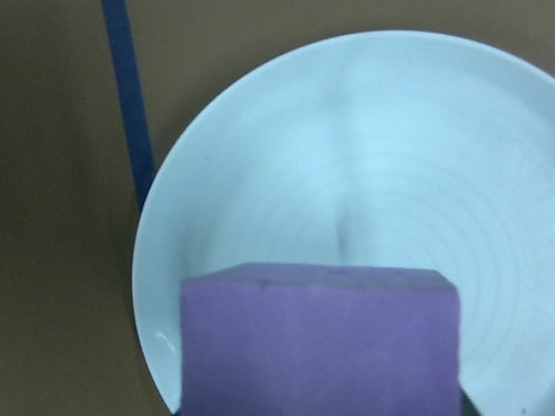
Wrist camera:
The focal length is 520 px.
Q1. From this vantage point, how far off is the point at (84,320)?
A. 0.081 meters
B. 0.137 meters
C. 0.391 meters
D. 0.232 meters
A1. D.

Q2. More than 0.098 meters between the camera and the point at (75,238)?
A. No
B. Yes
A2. B.

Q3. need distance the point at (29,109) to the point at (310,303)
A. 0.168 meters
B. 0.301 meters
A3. A.

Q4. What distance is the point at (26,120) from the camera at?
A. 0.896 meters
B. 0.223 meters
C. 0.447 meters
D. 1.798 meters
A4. B.

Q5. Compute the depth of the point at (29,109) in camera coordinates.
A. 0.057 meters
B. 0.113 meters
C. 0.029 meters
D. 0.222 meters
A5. D.

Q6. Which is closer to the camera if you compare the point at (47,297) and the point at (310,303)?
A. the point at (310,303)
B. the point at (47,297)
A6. A.

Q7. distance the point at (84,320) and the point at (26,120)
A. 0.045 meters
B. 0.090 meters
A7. B.

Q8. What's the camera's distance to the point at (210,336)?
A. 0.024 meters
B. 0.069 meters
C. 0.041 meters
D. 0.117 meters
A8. D.

